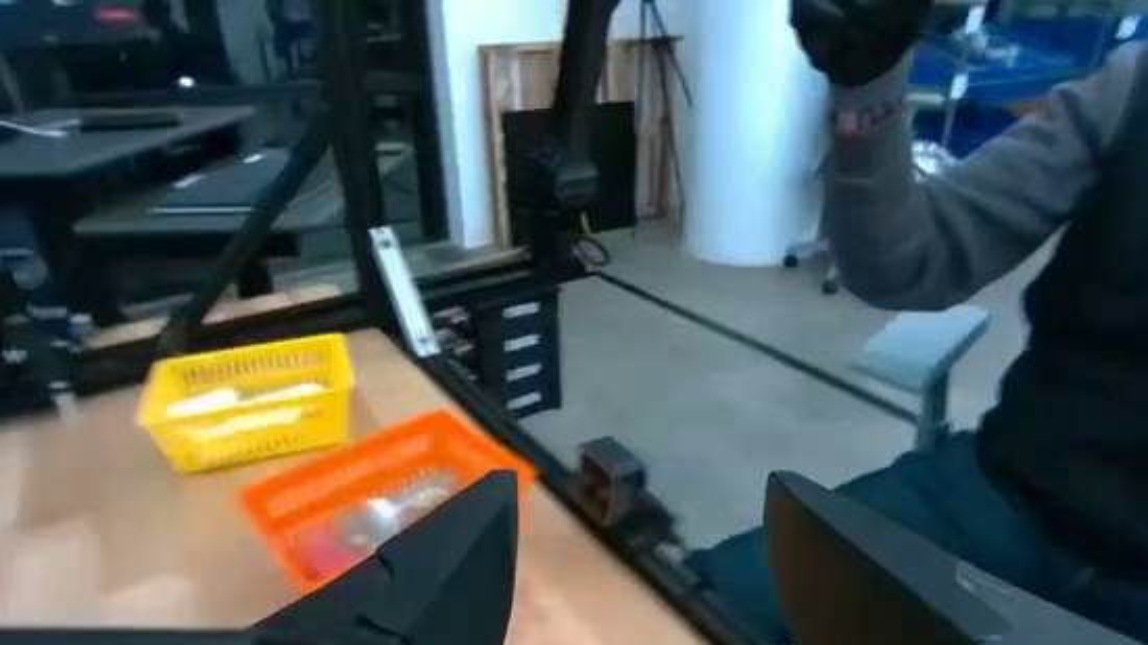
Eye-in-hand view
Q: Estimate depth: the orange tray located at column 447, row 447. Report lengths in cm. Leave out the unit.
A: 50.2
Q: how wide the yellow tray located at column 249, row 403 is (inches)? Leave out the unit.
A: 6.3
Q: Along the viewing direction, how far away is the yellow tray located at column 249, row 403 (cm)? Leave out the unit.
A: 52.4
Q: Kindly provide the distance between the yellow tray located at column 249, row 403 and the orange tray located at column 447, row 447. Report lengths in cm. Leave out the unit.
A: 16.4
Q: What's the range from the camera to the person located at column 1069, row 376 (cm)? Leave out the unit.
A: 58.8
